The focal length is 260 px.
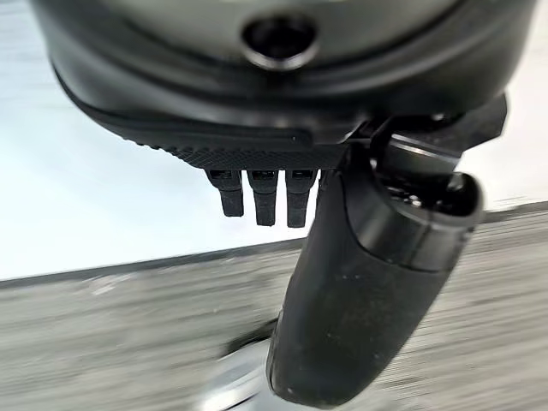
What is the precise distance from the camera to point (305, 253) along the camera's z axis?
82 millimetres

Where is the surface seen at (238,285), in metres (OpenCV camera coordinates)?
(-0.101, 0.148, 0.542)

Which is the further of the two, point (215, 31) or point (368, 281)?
point (368, 281)

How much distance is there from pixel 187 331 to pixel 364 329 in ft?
1.769

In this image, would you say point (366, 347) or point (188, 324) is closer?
point (366, 347)

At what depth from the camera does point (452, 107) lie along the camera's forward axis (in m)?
0.048

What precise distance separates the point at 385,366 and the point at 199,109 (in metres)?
0.087

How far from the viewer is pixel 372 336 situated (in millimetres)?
72

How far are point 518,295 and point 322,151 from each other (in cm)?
72.8

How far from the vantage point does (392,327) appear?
0.068 m

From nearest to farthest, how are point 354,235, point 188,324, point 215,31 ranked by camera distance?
point 215,31
point 354,235
point 188,324

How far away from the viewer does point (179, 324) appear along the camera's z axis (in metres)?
0.523

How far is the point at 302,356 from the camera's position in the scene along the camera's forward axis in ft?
0.278

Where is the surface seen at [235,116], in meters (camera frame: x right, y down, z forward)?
(-0.010, -0.020, 0.052)

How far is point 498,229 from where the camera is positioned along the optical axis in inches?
23.28

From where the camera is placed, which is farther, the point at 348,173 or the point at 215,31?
the point at 348,173

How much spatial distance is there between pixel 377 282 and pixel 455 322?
0.631 m

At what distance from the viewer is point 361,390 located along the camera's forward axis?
0.286 ft

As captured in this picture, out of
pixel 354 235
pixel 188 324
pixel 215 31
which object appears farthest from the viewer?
pixel 188 324

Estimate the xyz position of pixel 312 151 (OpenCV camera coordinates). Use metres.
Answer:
(0.008, -0.020, 0.082)

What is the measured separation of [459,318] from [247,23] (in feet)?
2.240

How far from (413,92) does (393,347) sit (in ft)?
0.215

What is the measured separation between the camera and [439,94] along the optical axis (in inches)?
1.84
